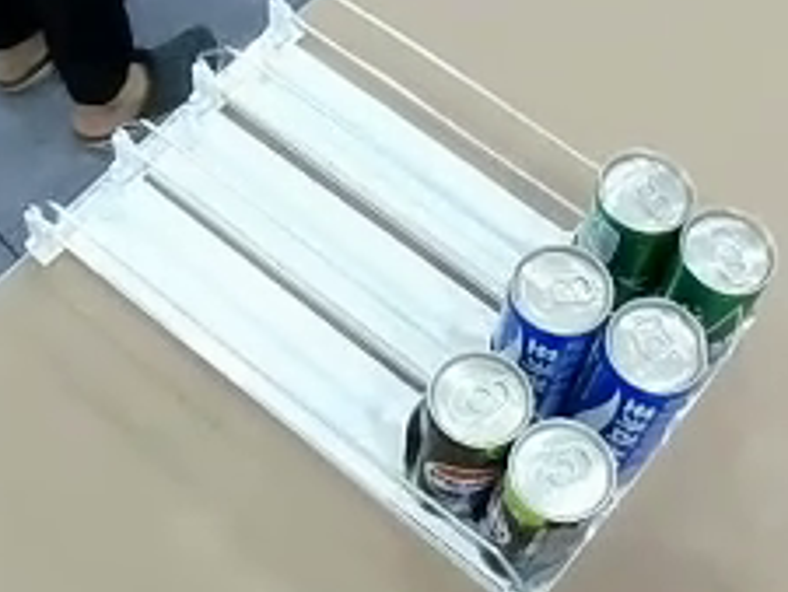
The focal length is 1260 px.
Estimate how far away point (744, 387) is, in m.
0.723
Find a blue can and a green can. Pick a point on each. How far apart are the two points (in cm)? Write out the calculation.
Blue can: at (558, 292), depth ≈ 60.2 cm
Green can: at (642, 194), depth ≈ 62.7 cm
Difference across the image ≈ 7.3 cm
Depth difference = 62.7 − 60.2 = 2.5 cm
Distance = √(difference across the image² + depth difference²) = √(7.3² + 2.5²) = 7.7 cm
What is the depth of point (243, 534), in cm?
69.6
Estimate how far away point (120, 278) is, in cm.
77.2
